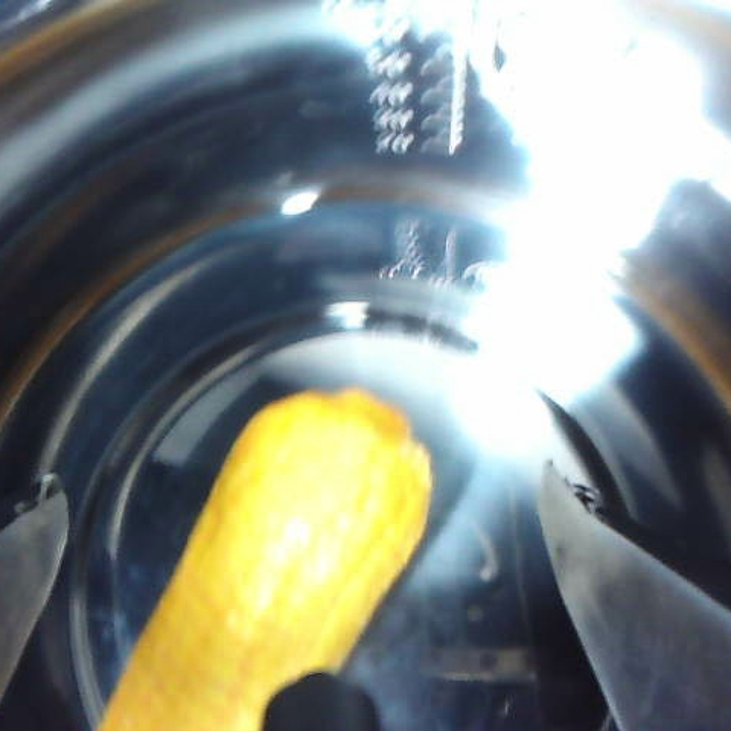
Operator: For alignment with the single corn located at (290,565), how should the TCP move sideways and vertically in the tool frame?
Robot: The offset is 3 mm to the left and 5 mm down.
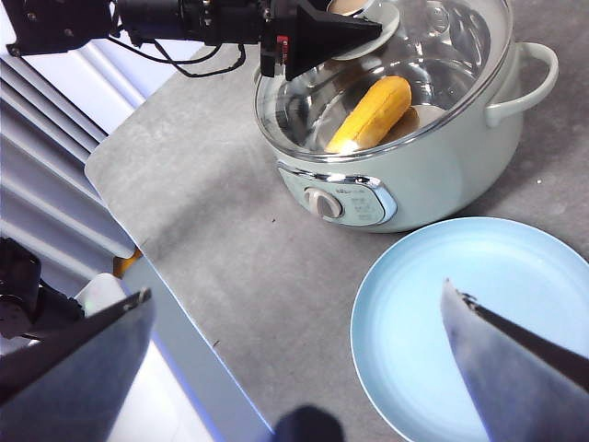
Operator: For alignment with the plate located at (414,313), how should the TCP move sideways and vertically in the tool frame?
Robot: The offset is 102 mm to the right and 143 mm down.
